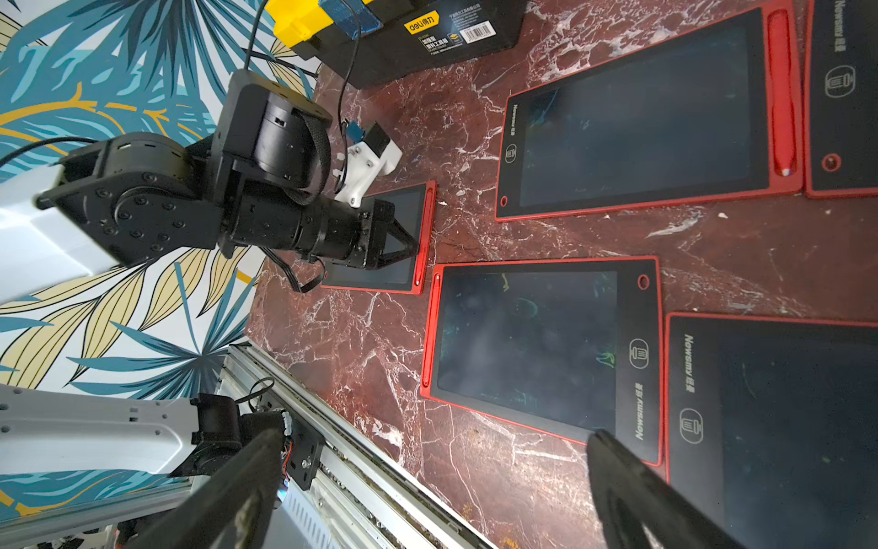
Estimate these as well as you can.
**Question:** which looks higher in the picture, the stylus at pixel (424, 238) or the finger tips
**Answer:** the stylus at pixel (424, 238)

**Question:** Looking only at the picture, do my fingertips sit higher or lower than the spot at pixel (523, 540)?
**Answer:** higher

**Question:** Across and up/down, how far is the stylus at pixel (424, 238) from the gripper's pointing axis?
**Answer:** left 12 mm; down 56 mm

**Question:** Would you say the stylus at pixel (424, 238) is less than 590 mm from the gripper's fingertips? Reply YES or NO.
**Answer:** YES

